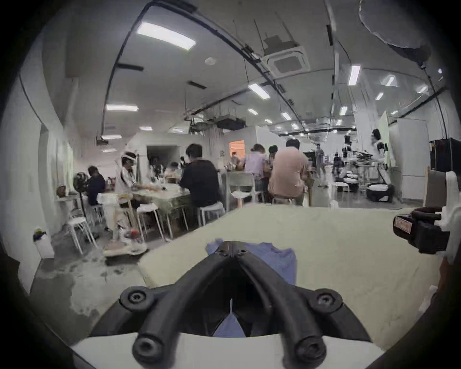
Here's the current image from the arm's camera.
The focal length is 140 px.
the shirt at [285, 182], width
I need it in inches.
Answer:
13.2 inches
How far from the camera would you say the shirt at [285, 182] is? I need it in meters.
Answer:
1.442 meters
